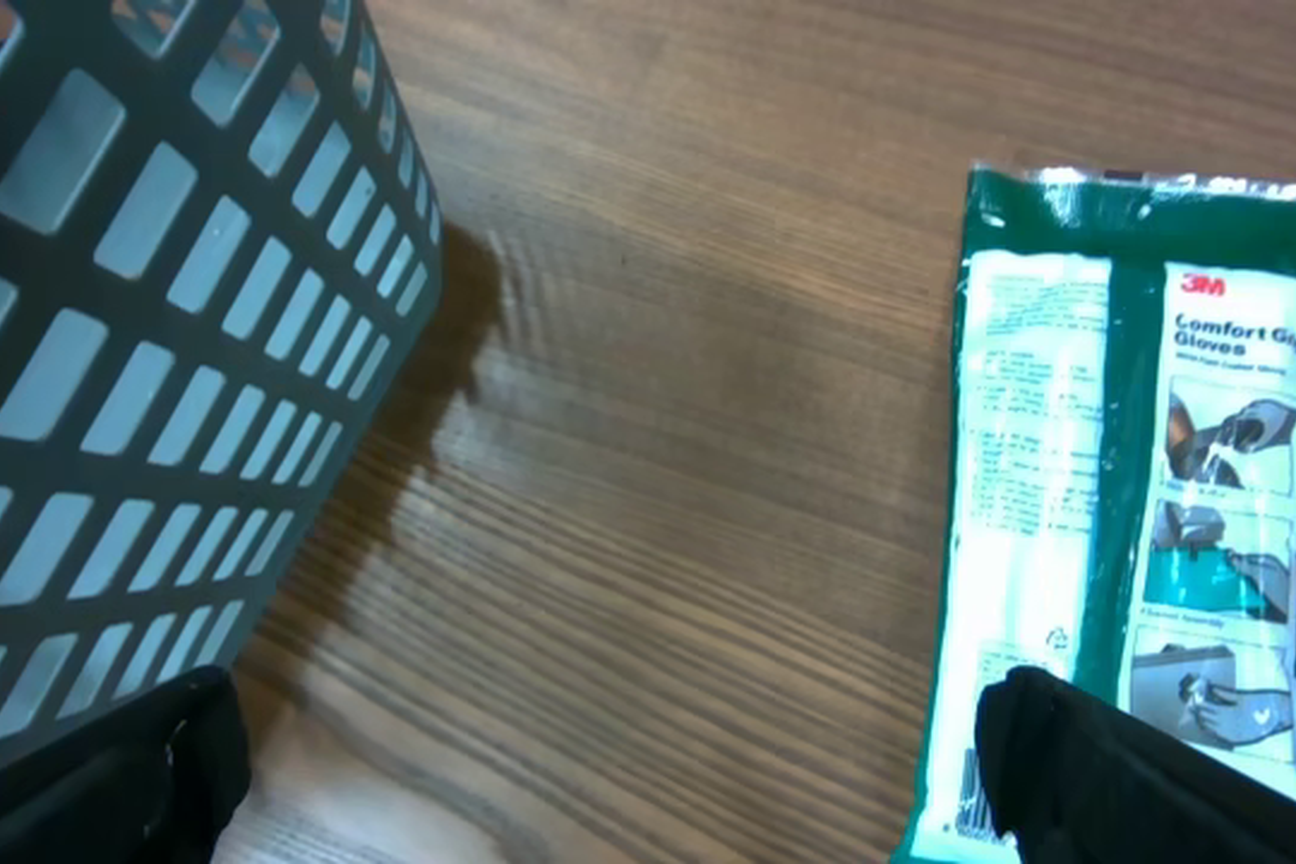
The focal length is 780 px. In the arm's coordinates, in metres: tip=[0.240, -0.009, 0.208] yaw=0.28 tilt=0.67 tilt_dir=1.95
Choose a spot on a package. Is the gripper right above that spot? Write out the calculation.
Package: pixel (1141, 315)
Going straight down, the gripper lands at: (662, 635)
Error right in the picture: about 0.187 m
Error up in the picture: about 0.122 m
Picture right, in the arm's axes = (cos(yaw), sin(yaw)) = (cos(0.28), sin(0.28)) = (0.961, 0.276)
Picture up, in the arm's axes = (-sin(yaw), cos(yaw)) = (-0.276, 0.961)
Move = error right * picture right + error up * picture up = 0.187 * (0.961, 0.276) + 0.122 * (-0.276, 0.961) = (0.146, 0.169) m
Target = tip + move = (0.240, -0.009) + (0.146, 0.169) = (0.386, 0.160) m
Distance to move = sqrt(0.146^2 + 0.169^2) = 0.223 m
Lined up (within 0.02 m)? 0.223 >= 0.02, so no
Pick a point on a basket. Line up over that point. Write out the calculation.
Basket: pixel (150, 212)
Going straight down, the gripper lands at: (662, 635)
Error right in the picture: about -0.096 m
Error up in the picture: about 0.087 m
Picture right, in the arm's axes = (cos(yaw), sin(yaw)) = (cos(0.28), sin(0.28)) = (0.961, 0.276)
Picture up, in the arm's axes = (-sin(yaw), cos(yaw)) = (-0.276, 0.961)
Move = error right * picture right + error up * picture up = -0.096 * (0.961, 0.276) + 0.087 * (-0.276, 0.961) = (-0.116, 0.057) m
Target = tip + move = (0.240, -0.009) + (-0.116, 0.057) = (0.124, 0.048) m
Distance to move = sqrt((-0.116)^2 + 0.057^2) = 0.129 m
Lined up before the move (within 0.02 m)? 0.129 >= 0.02, so no
